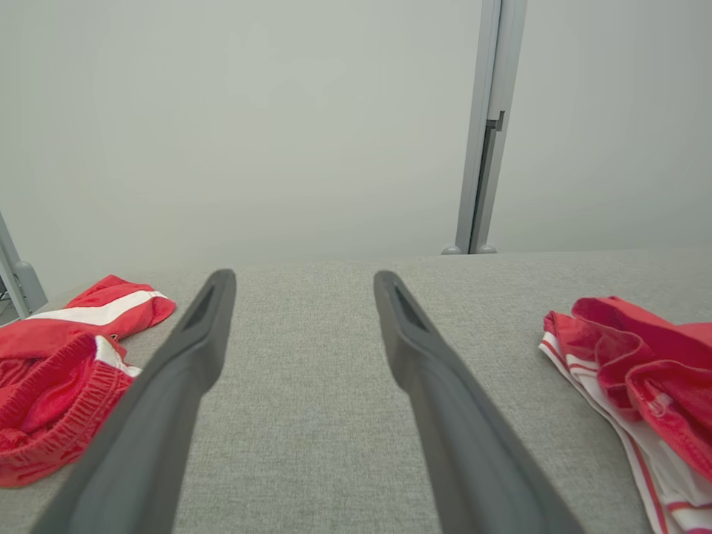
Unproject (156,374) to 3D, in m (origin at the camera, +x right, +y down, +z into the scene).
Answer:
(-0.039, 0.021, 0.067)

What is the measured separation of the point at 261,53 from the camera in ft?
1.942

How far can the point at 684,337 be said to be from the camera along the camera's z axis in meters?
0.201

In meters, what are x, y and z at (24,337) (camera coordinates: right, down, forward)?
(-0.253, 0.055, 0.246)

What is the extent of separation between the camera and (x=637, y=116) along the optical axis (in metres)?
0.676

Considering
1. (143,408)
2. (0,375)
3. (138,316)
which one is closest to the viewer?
(143,408)

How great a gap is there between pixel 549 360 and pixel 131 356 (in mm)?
341

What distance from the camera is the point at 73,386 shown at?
23.5 cm

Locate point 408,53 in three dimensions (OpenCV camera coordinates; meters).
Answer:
(0.089, -0.359, 0.608)

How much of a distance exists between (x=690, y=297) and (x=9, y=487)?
1.870 ft

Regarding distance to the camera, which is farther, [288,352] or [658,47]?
[658,47]

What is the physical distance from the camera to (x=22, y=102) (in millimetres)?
594

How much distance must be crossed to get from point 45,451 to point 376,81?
64.9cm

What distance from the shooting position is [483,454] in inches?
2.40

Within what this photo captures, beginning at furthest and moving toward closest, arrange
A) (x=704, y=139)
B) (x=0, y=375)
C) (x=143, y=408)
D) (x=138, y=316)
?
(x=704, y=139) > (x=138, y=316) > (x=0, y=375) > (x=143, y=408)

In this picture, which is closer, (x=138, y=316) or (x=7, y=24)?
(x=138, y=316)

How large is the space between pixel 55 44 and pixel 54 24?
0.032 meters

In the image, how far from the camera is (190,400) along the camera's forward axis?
0.070m

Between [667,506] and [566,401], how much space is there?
0.073m

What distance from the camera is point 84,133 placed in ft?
2.069

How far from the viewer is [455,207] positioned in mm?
742

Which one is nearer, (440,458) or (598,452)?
(440,458)

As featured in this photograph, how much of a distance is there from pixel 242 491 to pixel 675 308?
1.296ft
